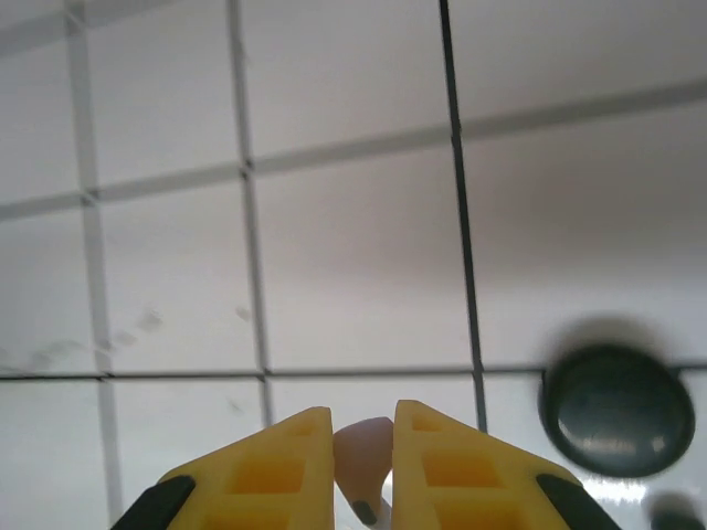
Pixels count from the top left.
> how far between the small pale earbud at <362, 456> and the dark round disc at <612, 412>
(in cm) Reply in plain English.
The straight-line distance between the small pale earbud at <362, 456> and the dark round disc at <612, 412> is 11.0 centimeters.
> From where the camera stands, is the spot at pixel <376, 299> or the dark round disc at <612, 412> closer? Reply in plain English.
Comparing the spot at pixel <376, 299> with the dark round disc at <612, 412>, the nearer to the camera is the dark round disc at <612, 412>.
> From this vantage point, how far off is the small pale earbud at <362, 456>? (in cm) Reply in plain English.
The camera is separated from the small pale earbud at <362, 456> by 9.1 centimeters.
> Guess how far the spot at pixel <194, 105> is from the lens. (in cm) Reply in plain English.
The spot at pixel <194, 105> lies at roughly 21.9 centimeters from the camera.
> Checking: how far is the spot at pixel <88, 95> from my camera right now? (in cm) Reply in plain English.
The camera depth at the spot at pixel <88, 95> is 23.9 centimeters.
